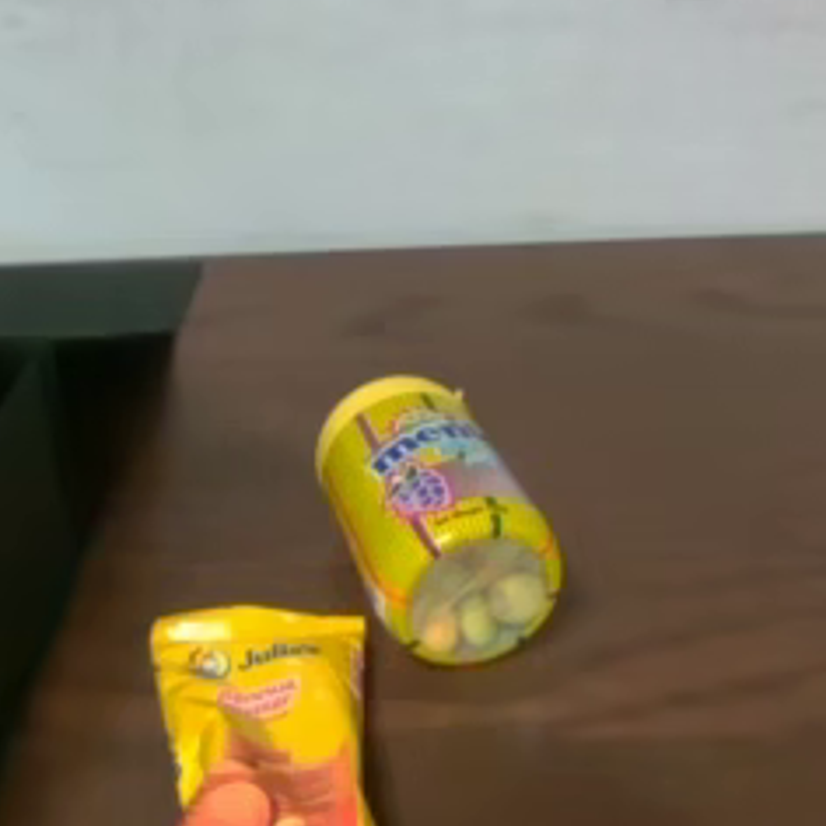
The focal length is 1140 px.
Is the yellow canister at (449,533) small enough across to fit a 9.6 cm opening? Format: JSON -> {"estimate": true}
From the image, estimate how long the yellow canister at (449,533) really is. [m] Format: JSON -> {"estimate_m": 0.09}
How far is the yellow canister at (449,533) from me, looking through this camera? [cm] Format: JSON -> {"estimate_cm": 31}
